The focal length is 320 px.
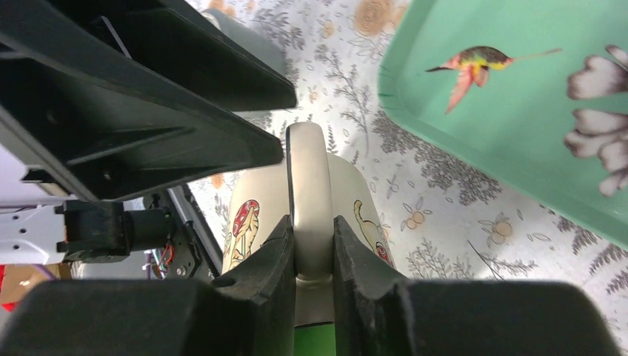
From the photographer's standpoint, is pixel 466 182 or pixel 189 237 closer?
pixel 466 182

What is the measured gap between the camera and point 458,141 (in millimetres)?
234

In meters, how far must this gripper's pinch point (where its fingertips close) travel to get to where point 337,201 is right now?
0.014

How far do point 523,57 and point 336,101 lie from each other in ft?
0.515

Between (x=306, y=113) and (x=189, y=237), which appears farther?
(x=189, y=237)

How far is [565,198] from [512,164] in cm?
3.6

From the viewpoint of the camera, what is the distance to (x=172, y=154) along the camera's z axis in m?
0.132

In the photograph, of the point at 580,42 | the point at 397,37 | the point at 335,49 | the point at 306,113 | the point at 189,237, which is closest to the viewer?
the point at 580,42

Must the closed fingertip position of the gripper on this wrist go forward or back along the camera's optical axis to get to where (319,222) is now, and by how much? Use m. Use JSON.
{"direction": "back", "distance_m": 0.033}

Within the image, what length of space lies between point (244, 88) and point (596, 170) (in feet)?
0.671

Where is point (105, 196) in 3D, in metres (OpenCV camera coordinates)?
(-0.089, 0.006, 0.134)

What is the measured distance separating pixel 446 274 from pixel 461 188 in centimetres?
6.6

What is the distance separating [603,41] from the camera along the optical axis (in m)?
0.185

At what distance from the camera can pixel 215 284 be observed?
0.232 feet

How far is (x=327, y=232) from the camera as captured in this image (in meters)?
0.117

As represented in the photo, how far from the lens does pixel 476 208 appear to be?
0.755 feet

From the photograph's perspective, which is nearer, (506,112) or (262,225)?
(262,225)

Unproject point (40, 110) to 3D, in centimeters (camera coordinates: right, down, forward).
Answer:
(-9.5, -2.4, 10.8)

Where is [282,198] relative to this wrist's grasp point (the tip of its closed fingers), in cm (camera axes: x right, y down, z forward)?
(-1.7, -0.9, 2.1)

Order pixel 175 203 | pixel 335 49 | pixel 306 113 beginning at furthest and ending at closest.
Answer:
pixel 175 203 > pixel 306 113 > pixel 335 49

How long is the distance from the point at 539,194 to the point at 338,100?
0.614ft

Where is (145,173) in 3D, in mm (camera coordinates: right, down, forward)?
(-75, -4, 139)

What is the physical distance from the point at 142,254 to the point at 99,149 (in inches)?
21.90

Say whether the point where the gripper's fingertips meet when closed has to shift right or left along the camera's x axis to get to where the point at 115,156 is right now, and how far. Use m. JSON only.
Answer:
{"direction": "left", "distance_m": 0.085}

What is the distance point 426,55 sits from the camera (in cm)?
25.3

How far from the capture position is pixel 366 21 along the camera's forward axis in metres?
0.295

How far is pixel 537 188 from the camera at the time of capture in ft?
0.657
